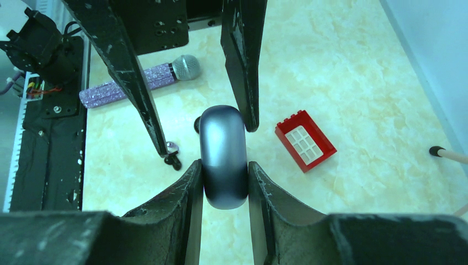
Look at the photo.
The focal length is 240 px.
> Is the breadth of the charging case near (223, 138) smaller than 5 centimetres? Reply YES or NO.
YES.
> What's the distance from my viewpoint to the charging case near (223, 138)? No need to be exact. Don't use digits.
Thirteen centimetres.
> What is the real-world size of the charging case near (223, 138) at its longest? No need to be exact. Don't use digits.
Six centimetres.
